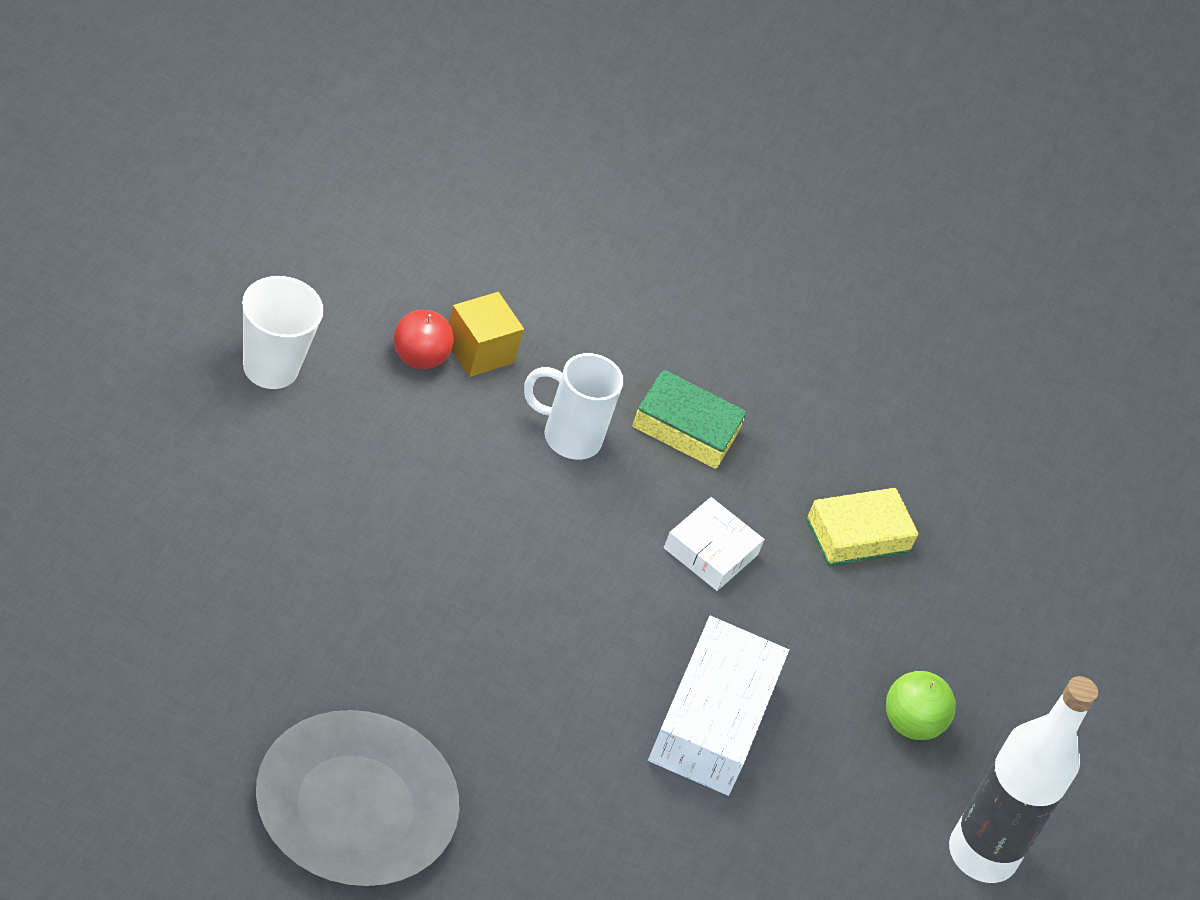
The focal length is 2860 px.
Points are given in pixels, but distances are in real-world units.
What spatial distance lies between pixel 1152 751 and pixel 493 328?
0.861m

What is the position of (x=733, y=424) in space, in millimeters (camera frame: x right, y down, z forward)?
(150, -29, 3220)

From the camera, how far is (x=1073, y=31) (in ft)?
12.628

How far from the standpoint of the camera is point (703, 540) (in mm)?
3112

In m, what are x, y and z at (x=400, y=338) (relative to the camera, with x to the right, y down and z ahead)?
(-0.222, -0.124, 3.184)

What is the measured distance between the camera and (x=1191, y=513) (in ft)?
10.948

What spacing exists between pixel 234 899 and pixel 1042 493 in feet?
3.602

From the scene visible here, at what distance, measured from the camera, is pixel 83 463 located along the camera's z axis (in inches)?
119.43

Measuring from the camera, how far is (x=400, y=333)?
3185 millimetres

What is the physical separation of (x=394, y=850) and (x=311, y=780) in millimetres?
112

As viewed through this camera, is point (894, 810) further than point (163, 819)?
Yes

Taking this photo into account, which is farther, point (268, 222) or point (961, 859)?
point (268, 222)

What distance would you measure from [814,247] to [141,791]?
114.3 centimetres

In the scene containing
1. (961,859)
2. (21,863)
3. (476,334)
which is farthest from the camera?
(476,334)

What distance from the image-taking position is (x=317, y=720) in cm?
287.0

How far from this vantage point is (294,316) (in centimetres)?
315.2

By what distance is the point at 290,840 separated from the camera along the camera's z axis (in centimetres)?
278.2
